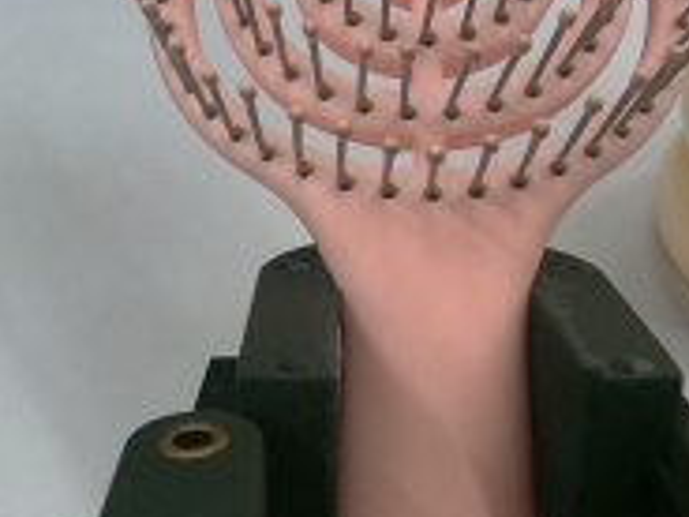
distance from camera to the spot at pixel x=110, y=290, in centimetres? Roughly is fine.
roughly 25 cm

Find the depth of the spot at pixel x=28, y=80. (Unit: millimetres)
roughly 335 mm

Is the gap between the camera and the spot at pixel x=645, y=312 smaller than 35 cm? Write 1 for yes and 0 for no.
1

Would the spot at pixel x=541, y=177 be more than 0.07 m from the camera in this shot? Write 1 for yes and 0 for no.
1

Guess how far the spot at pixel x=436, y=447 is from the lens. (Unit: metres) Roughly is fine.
roughly 0.08 m

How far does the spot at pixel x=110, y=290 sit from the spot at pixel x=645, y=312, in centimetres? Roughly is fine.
roughly 16 cm

